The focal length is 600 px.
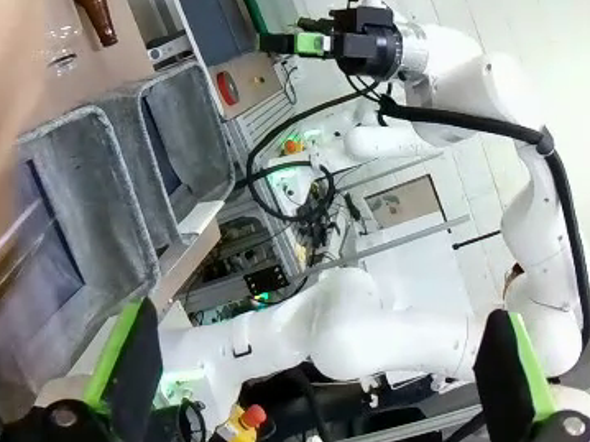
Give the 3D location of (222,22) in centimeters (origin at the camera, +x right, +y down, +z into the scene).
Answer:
(-23.2, -63.8, 183.6)

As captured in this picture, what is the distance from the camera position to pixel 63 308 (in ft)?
2.047

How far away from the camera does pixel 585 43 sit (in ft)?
9.580

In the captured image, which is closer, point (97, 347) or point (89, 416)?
point (89, 416)

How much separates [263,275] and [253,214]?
0.847 feet

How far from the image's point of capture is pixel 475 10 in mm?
2994

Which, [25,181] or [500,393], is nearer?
[500,393]

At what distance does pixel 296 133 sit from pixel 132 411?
2.168 metres

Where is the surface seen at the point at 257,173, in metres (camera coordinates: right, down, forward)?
(-0.125, -0.158, 1.974)

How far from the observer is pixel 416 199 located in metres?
2.736

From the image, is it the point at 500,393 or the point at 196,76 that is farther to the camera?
the point at 196,76

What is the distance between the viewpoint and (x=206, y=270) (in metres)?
2.305

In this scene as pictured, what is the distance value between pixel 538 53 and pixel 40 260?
9.913ft

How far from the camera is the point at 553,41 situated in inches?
116.27

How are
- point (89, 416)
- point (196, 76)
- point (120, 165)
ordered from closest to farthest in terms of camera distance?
point (89, 416) < point (120, 165) < point (196, 76)

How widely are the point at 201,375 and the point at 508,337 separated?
0.914 meters

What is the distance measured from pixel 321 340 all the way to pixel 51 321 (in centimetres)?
41.7

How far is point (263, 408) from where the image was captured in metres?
1.142

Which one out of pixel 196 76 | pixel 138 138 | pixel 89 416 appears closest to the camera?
pixel 89 416

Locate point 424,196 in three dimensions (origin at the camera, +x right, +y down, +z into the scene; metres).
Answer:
(0.602, -0.110, 2.720)

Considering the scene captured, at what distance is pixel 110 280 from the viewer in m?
0.689

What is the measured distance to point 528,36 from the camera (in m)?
2.975

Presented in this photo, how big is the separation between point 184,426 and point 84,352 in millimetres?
387
